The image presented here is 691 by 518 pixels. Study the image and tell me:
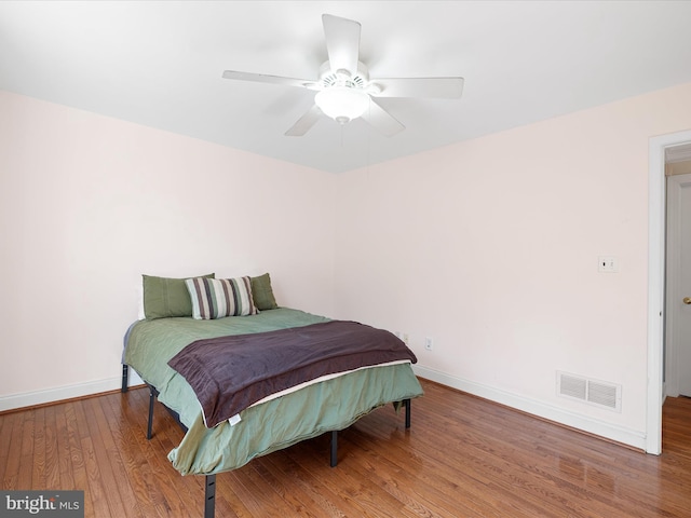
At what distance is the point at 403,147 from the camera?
11.3 feet

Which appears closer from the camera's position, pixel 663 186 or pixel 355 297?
pixel 663 186

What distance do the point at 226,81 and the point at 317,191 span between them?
7.47 feet

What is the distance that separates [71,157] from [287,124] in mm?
1762

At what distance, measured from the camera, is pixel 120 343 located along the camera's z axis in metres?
3.01

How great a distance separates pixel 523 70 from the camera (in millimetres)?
2035

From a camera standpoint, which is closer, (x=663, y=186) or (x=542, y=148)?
(x=663, y=186)

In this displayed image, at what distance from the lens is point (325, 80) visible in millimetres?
1816

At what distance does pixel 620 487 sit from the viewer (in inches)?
72.7

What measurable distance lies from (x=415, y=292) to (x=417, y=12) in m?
2.58

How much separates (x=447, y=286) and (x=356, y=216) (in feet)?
5.05

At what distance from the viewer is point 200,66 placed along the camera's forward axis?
208 cm

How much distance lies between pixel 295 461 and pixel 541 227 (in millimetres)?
2459

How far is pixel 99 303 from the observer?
114 inches

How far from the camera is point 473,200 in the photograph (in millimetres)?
3164

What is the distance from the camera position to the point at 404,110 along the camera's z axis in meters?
2.60

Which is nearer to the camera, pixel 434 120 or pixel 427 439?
pixel 427 439

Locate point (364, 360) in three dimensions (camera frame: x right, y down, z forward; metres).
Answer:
(0.12, 0.63, 2.12)

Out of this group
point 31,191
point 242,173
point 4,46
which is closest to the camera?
point 4,46

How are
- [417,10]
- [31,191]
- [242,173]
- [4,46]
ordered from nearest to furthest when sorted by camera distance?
1. [417,10]
2. [4,46]
3. [31,191]
4. [242,173]

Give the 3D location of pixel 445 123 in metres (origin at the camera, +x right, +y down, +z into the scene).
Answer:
(0.82, -1.12, 2.83)

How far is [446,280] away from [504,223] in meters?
0.75

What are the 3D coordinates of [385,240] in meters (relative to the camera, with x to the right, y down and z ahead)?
(0.47, -0.22, 3.96)
